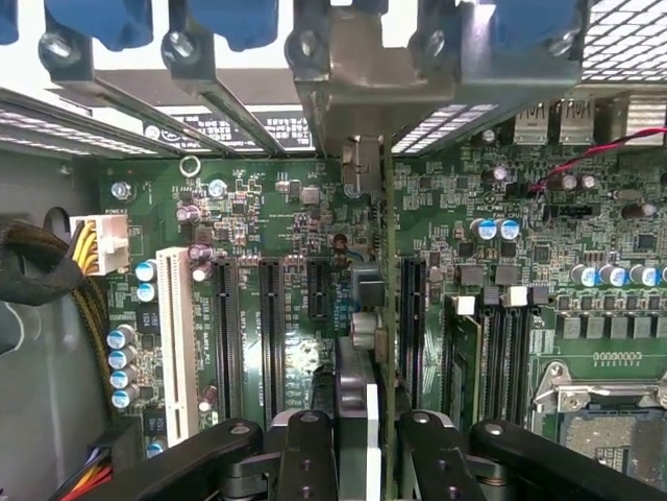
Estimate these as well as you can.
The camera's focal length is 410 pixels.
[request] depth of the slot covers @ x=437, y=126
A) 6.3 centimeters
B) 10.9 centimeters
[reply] B
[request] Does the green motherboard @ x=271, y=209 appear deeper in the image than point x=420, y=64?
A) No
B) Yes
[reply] B
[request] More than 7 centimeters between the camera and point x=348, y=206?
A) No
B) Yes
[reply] B
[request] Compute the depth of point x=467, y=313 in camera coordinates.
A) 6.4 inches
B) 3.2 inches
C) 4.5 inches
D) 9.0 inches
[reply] A
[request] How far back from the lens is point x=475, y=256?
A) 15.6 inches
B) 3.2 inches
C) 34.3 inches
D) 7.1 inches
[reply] D
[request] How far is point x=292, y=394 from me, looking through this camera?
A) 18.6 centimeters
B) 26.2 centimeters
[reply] A
